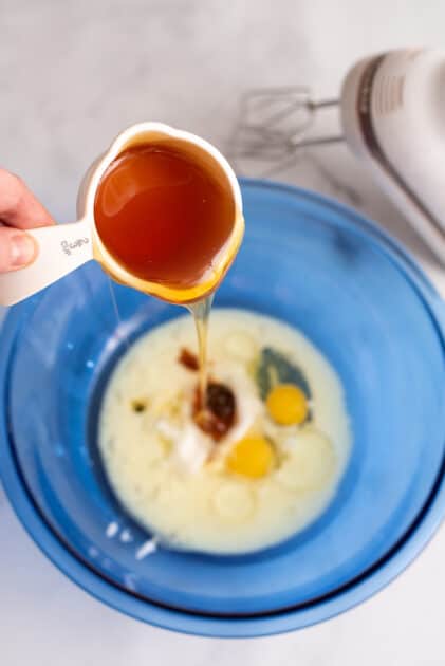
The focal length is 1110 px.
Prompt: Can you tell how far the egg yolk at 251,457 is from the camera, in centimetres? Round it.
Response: 80 cm

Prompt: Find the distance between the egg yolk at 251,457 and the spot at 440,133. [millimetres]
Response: 264 mm

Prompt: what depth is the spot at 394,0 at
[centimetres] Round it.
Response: 92 cm

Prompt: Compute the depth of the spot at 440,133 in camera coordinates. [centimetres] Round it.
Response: 76 cm

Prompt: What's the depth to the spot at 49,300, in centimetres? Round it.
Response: 78 cm

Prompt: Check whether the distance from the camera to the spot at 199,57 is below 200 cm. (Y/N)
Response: Y

